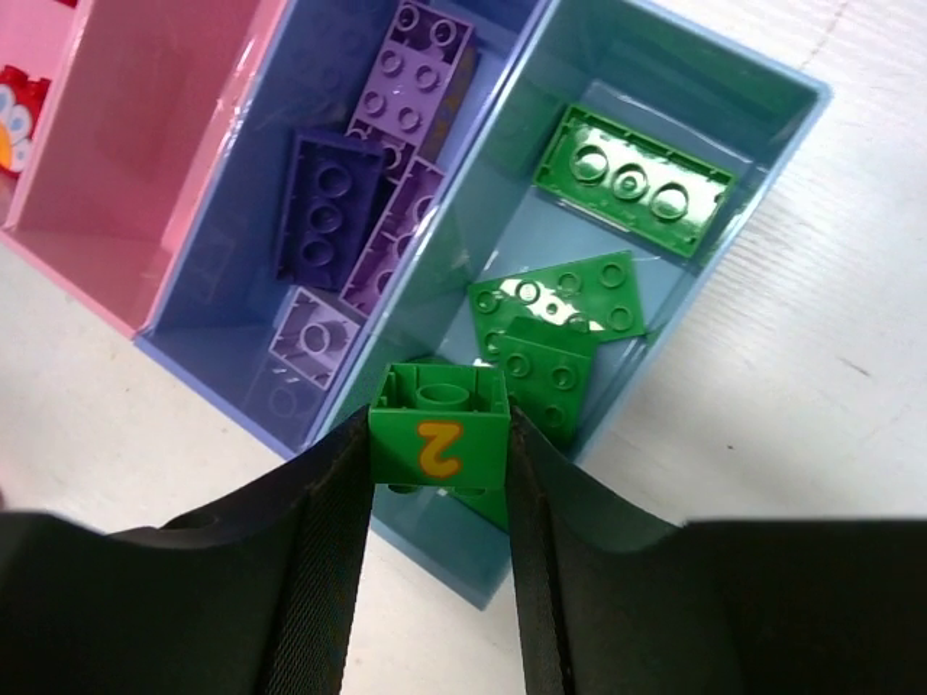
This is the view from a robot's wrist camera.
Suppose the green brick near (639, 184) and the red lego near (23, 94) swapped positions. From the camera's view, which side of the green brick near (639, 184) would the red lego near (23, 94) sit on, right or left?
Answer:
right
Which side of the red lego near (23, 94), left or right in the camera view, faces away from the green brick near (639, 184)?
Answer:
left
